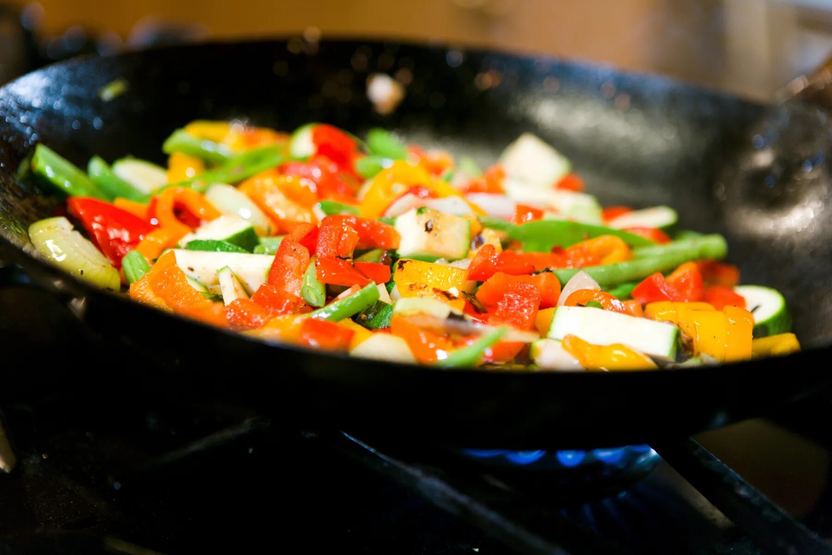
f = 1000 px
What depth does the camera see the yellow bell pepper piece seen at (710, 328) at?
33.8 cm

What depth does the camera see the green bean seen at (652, 261) at?
39.4 cm

What depth does the camera see the orange bell pepper piece seen at (421, 340) at?
30.8 cm

What depth does the camera see the blue flame seen at (566, 455) at?
31.9 cm

What depth does the camera see the point at (271, 221) at?
40.8 cm

What depth does the camera see the red bell pepper piece seen at (511, 262) at?
36.6 cm

what is distance of the point at (700, 250) to the camera
41.3 cm

The point at (551, 413) — depth?
26.8 cm

